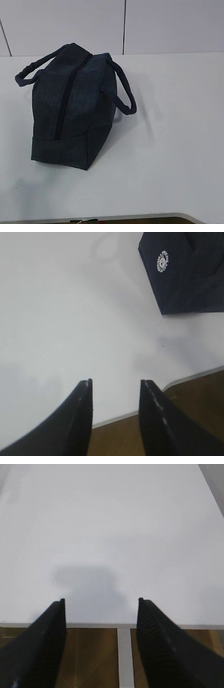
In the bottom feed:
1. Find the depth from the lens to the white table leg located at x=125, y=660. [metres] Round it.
around 1.03 m
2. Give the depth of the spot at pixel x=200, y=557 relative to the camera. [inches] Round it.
around 16 in
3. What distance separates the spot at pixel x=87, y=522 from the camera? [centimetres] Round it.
around 44 cm
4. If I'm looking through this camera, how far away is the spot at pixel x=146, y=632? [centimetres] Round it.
around 11 cm
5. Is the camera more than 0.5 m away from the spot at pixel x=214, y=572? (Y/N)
N
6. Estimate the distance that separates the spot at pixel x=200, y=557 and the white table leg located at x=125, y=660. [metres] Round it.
around 0.75 m
